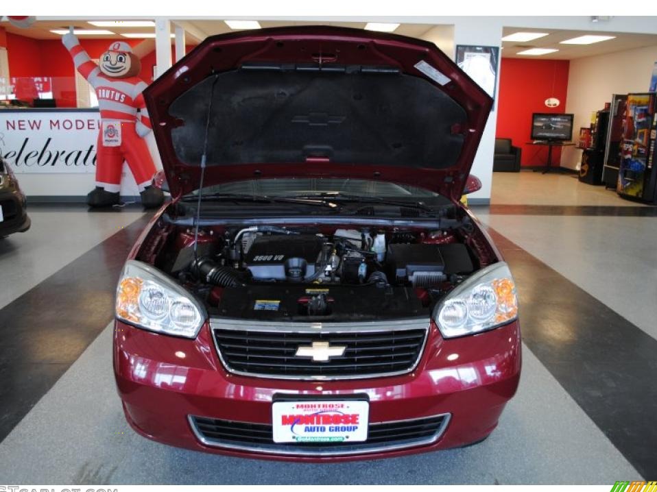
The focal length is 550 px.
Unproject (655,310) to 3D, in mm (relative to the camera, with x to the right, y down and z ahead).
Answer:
(2118, 419, 3549)

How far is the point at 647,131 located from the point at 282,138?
7.60m

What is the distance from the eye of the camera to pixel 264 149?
2.38 m

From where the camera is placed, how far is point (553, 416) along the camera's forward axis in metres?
2.26

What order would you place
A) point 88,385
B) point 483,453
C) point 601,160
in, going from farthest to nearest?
point 601,160 > point 88,385 > point 483,453

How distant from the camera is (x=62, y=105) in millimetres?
7167

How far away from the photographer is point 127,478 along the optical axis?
1845 millimetres

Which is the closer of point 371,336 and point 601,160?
point 371,336

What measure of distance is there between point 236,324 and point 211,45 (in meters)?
0.96

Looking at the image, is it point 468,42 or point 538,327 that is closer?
point 538,327

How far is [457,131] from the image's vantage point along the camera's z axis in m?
2.24

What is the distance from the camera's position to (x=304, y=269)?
2103 millimetres

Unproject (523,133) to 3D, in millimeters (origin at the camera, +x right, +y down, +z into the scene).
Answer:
(4613, -2650, 13007)

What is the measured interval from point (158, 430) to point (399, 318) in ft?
2.58

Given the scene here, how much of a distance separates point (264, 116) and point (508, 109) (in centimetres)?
1186

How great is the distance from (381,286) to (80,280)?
9.14ft

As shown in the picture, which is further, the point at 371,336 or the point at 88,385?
the point at 88,385

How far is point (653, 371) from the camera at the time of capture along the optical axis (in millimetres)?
2675

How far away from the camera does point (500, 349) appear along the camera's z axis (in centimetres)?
163

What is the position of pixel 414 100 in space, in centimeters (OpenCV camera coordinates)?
(35, -58, 221)

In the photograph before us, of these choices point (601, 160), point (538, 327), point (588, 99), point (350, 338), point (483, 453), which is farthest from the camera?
point (588, 99)

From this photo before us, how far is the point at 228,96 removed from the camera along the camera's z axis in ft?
7.17

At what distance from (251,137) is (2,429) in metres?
1.51
